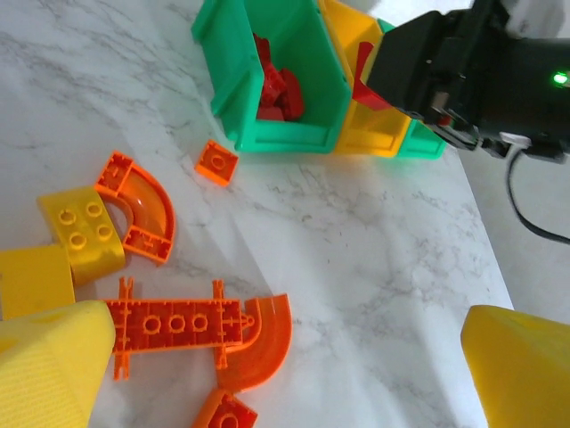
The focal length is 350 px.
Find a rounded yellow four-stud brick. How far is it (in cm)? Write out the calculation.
Position in the image: (85, 227)
Opposite edges: (64, 191), (104, 276)
Apparent span = sqrt((104 - 64)^2 + (276 - 191)^2) = 94 px
Real span: about 6.1 cm
Depth = focal length * real span / apparent span = 350 * 6.1 / 94 = 22.7 cm
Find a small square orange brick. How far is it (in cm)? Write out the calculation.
Position in the image: (216, 162)
Opposite edges: (200, 154), (233, 173)
Apparent span = sqrt((233 - 200)^2 + (173 - 154)^2) = 38 px
Real span: about 3.3 cm
Depth = focal length * real span / apparent span = 350 * 3.3 / 38 = 30.4 cm
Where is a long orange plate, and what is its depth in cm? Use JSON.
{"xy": [178, 325], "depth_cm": 22.9}
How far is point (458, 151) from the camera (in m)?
0.713
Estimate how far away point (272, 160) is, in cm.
36.3
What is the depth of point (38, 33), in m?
0.267
